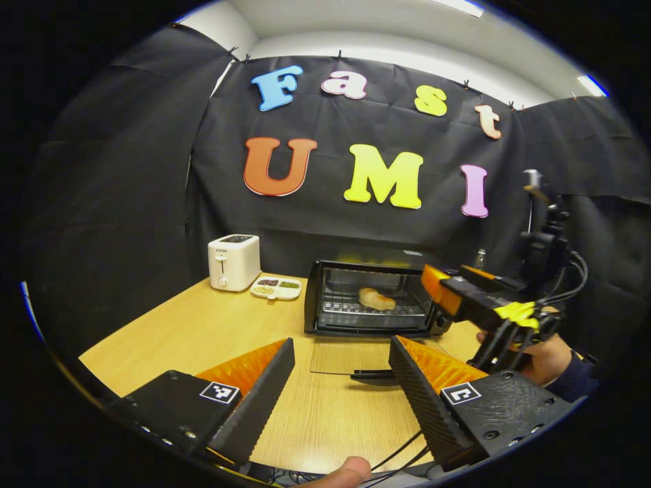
In this image, the white toaster at (233,261) is behind the spot at pixel (434,371) by roughly 18.3 inches.
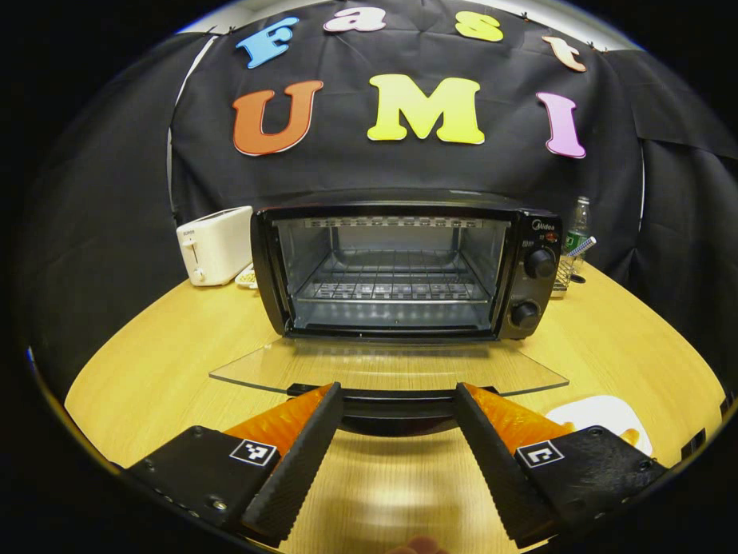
In this image, the spot at pixel (185,296) is behind the white plate at (598,416) by roughly 12.1 inches.
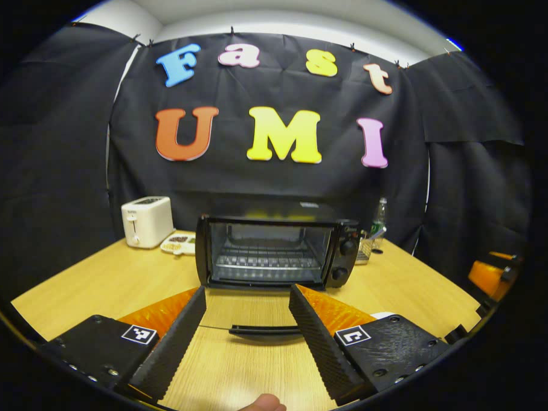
In this image, the spot at pixel (283,146) is behind the white toaster at (147,222) by roughly 12.2 inches.
